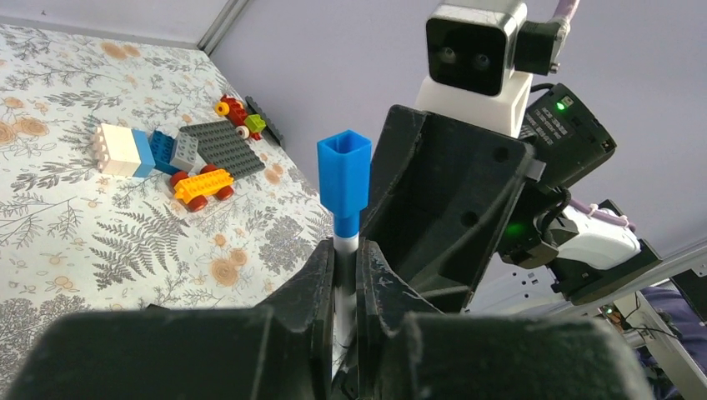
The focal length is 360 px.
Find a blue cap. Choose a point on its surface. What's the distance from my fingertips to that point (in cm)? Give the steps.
Where the fingertips would meet: at (349, 249), depth ≈ 14.9 cm
Blue cap: at (344, 149), depth ≈ 11.1 cm
Ahead = object depth - fingertip depth = 11.1 - 14.9 = -3.8 cm
Right of the fingertips ≈ -0.1 cm
Down from the fingertips ≈ -3.5 cm
Distance = sqrt(ahead^2 + right^2 + down^2) = sqrt((-3.8)^2 + (-0.1)^2 + (-3.5)^2) = 5.2 cm
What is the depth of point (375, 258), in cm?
11.5
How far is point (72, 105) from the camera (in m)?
0.505
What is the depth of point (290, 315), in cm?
7.2
